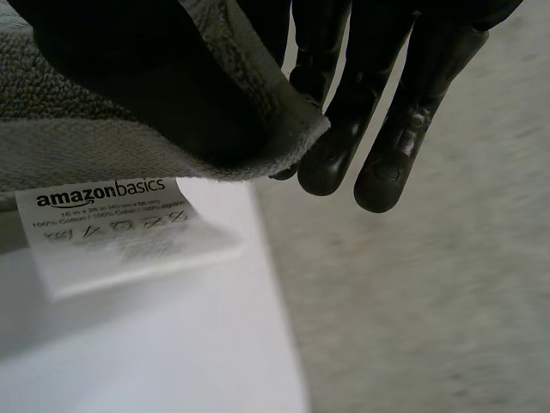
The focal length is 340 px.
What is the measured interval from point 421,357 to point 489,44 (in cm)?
42.3

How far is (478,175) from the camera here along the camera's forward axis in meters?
0.436

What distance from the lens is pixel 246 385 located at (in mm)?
355

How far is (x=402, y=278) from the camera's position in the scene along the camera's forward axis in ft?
1.528

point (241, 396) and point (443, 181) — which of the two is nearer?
point (241, 396)

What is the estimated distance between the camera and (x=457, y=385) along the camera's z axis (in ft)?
1.458

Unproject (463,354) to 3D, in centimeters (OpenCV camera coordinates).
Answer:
(25.3, 19.9, 44.2)

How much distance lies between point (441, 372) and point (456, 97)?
0.366 m

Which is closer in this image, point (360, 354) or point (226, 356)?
point (226, 356)

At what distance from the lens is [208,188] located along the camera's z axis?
0.397 m

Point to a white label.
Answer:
[119,223]

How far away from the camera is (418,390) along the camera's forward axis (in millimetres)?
460

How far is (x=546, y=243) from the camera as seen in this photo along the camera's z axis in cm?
41.2

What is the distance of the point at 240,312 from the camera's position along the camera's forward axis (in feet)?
1.264

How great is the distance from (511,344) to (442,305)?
91mm

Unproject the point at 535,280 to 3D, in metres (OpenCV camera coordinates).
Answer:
(0.328, 0.096, 0.416)

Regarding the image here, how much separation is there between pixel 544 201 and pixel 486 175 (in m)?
0.071
